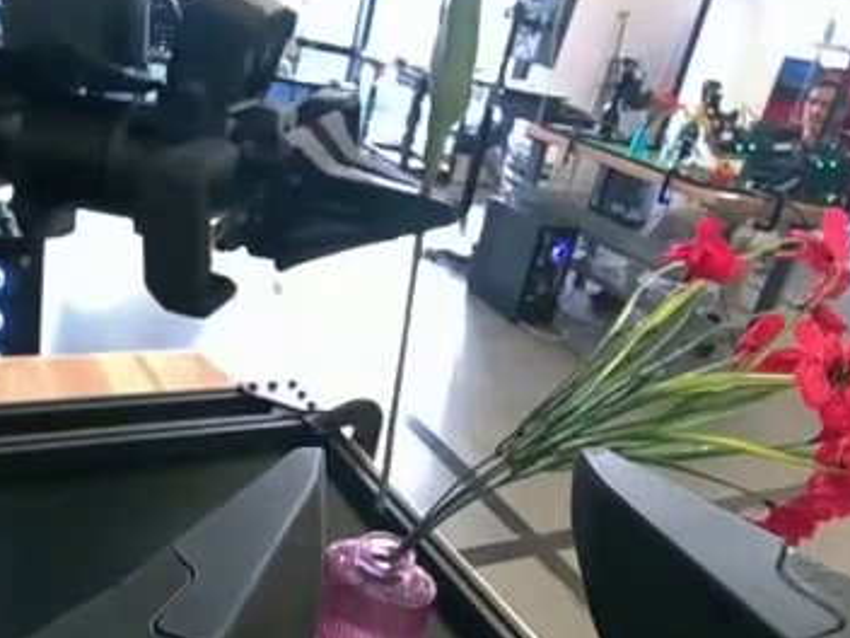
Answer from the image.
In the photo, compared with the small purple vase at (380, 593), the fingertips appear higher.
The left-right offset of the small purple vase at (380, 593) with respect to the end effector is 1.8 centimeters to the left.
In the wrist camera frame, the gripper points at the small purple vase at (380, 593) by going down.
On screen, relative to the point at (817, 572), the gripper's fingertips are higher.
